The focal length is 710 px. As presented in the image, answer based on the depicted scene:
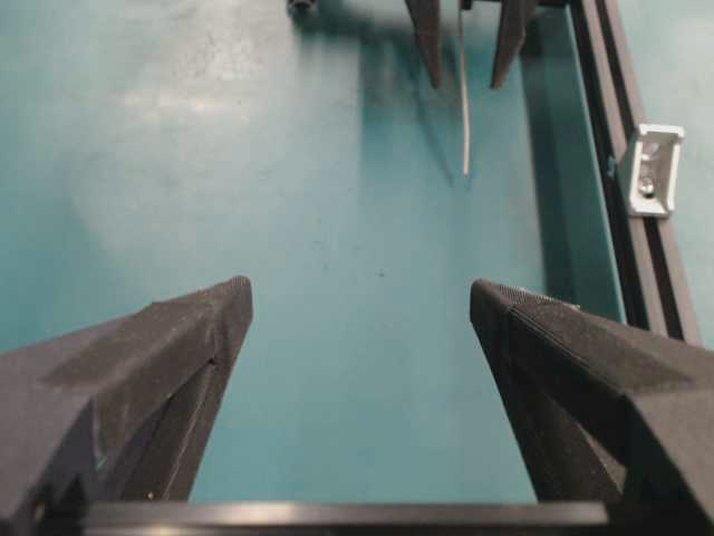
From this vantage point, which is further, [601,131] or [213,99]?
[213,99]

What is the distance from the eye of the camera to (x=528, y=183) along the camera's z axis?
357mm

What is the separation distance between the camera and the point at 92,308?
0.998ft

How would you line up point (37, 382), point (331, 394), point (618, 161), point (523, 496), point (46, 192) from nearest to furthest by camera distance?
point (37, 382)
point (523, 496)
point (331, 394)
point (618, 161)
point (46, 192)

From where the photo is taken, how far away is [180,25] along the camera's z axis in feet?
1.366

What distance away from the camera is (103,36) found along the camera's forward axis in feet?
1.337

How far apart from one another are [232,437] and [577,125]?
0.244 meters

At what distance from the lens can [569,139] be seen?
14.81 inches

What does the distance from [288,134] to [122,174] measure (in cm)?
8.6

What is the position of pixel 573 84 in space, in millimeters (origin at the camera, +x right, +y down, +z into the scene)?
(129, -101, 401)

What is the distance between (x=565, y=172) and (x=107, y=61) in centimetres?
25.5

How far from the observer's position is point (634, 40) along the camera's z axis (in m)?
0.429

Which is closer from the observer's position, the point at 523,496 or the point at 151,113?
the point at 523,496

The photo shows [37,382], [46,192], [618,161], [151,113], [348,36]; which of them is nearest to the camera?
[37,382]

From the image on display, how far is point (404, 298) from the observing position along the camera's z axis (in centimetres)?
31.5

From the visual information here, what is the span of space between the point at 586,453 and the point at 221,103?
0.986 ft

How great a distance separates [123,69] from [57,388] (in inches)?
13.06

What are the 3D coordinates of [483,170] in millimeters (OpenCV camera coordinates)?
(70, -47, 361)

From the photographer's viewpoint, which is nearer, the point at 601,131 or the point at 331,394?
the point at 331,394

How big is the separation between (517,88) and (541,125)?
30 mm

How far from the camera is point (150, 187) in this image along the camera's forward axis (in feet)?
1.130

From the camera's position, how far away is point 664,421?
0.290 feet

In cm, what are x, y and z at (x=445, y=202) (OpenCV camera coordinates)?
(4.9, -3.0, 34.8)
